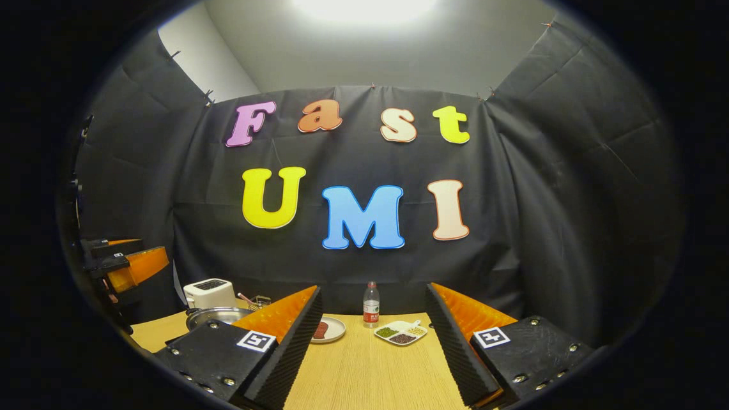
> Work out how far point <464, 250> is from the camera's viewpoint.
approx. 31.3 inches
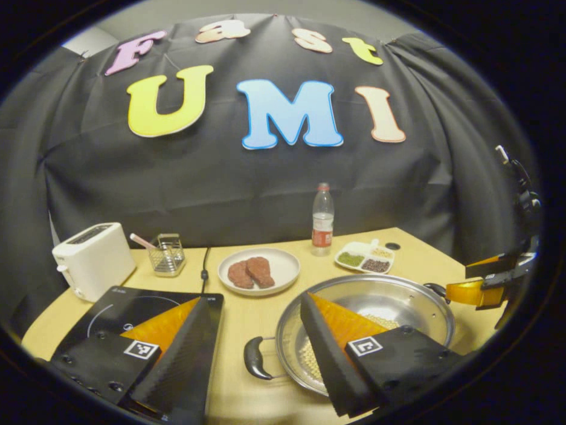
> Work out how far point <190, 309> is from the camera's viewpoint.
approx. 4.3 inches
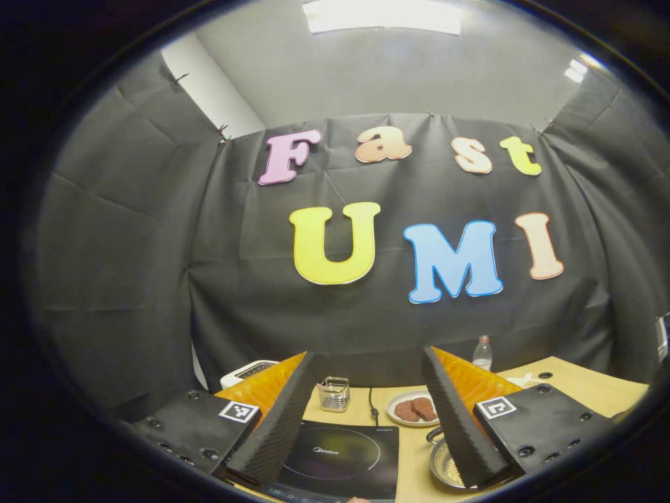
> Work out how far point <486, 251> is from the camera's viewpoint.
approx. 26.0 inches
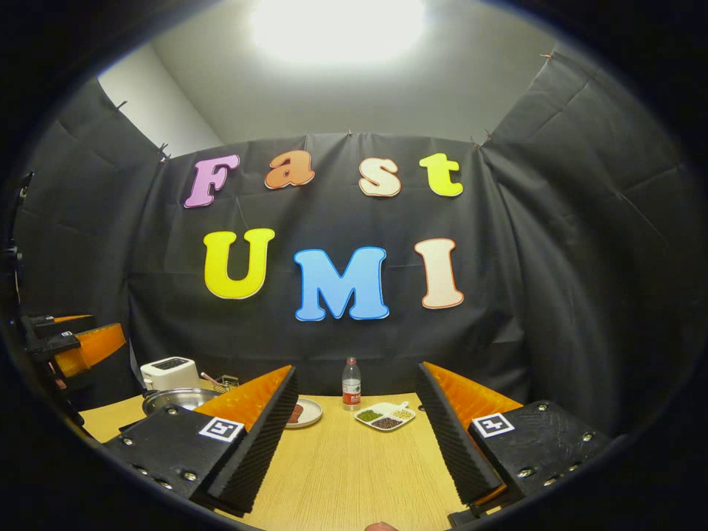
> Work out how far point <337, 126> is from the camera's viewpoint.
approx. 86.9 inches
